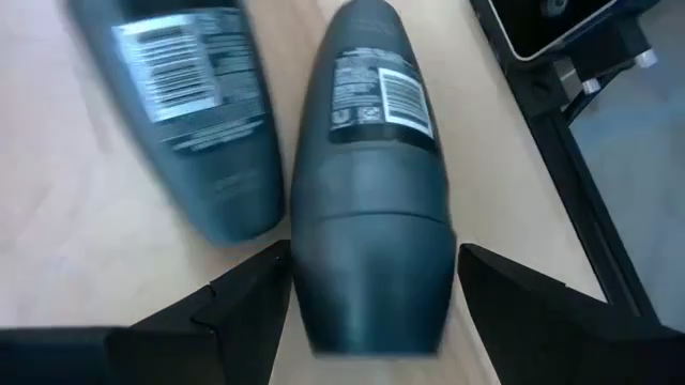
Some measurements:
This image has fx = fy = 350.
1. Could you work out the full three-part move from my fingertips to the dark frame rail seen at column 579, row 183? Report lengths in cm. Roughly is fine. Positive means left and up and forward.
-9, +1, +4
